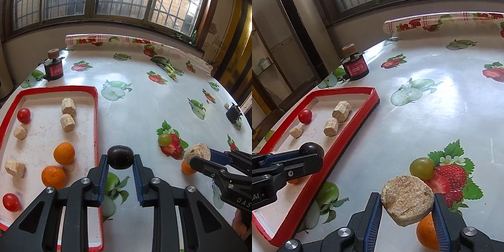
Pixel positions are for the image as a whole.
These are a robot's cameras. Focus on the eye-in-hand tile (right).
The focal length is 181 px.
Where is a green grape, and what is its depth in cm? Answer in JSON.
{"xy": [422, 168], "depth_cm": 18.9}
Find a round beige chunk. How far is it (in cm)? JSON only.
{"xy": [407, 204], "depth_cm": 10.9}
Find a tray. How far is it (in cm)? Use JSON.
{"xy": [354, 125], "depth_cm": 26.9}
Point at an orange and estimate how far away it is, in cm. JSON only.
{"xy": [428, 233], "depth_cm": 13.8}
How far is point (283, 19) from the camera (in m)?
1.231
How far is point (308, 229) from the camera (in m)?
0.194
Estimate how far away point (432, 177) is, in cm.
20.1
